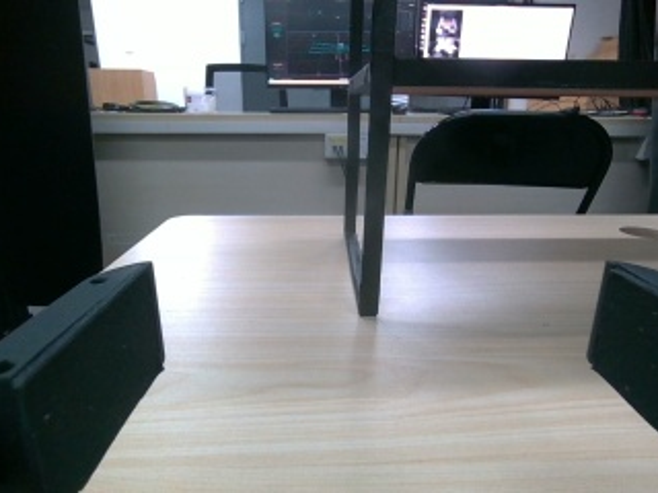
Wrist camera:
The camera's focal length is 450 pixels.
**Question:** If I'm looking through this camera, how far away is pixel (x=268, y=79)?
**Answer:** The depth of pixel (x=268, y=79) is 6.0 feet.

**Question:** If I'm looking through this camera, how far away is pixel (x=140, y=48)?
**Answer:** The depth of pixel (x=140, y=48) is 12.7 feet.

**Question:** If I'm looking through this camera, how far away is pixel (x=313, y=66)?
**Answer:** The depth of pixel (x=313, y=66) is 6.0 feet.

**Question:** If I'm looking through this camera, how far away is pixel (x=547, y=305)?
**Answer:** The depth of pixel (x=547, y=305) is 1.4 feet.

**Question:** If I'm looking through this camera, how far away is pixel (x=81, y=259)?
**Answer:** The depth of pixel (x=81, y=259) is 4.4 feet.

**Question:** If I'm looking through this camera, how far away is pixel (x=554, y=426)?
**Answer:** The depth of pixel (x=554, y=426) is 0.8 feet.

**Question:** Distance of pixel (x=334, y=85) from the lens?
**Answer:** Measured from the camera, pixel (x=334, y=85) is 6.0 feet away.

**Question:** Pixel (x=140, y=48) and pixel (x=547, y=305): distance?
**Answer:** Measured in 3D, the distance from pixel (x=140, y=48) to pixel (x=547, y=305) is 14.1 feet.

